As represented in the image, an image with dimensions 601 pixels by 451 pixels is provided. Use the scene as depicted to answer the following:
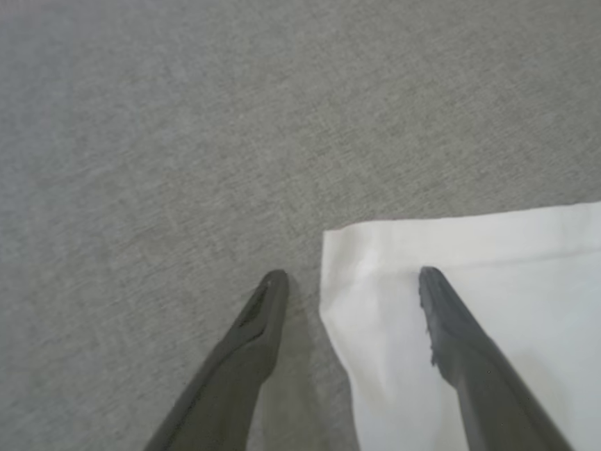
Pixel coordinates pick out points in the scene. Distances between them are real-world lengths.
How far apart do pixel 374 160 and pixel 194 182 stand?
0.057 metres

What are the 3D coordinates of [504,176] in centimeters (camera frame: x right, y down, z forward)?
(6.8, -1.7, 10.6)

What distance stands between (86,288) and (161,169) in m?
0.041

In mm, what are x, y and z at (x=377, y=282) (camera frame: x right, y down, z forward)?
(23, 17, 100)

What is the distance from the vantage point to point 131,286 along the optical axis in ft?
0.343

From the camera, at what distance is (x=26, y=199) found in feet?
0.371

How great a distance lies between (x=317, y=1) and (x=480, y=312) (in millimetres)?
123

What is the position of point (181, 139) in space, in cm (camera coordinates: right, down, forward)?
(-3.7, -2.7, 11.5)

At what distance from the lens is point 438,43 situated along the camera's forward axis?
120 mm

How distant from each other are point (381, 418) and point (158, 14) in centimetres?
15.3

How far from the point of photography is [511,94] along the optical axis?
114mm

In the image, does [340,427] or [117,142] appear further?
[117,142]

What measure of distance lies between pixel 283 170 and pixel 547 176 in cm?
9.0

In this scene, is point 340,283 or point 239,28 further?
point 239,28

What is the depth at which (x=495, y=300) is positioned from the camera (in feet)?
0.316

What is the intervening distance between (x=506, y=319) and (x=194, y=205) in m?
0.102

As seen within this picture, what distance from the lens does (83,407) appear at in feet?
0.320

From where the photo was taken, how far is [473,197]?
0.105 m

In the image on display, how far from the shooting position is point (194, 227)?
10.8cm

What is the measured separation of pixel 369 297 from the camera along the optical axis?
0.323 feet

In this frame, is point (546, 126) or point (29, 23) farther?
point (29, 23)
